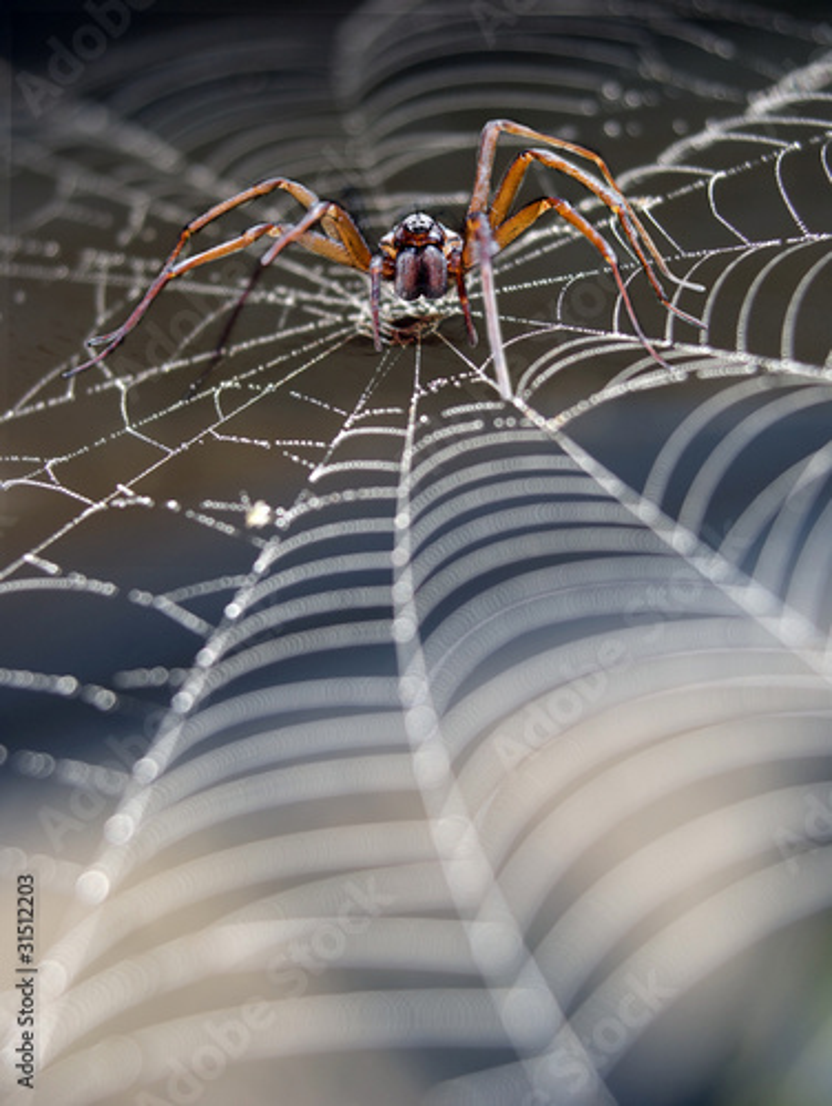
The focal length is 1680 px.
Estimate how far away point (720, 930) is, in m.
0.056
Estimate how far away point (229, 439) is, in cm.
7.7
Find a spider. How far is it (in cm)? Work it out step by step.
Pixel: (428, 244)
Edges: (65, 372), (640, 222)
Span in the image = sqrt((640 - 65)^2 + (372 - 222)^2) = 594 px
Real span: about 2.9 cm
Distance from the camera = focal length * real span / span in the image = 1680 * 2.9 / 594 = 8.2 cm
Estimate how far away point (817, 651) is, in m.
0.064
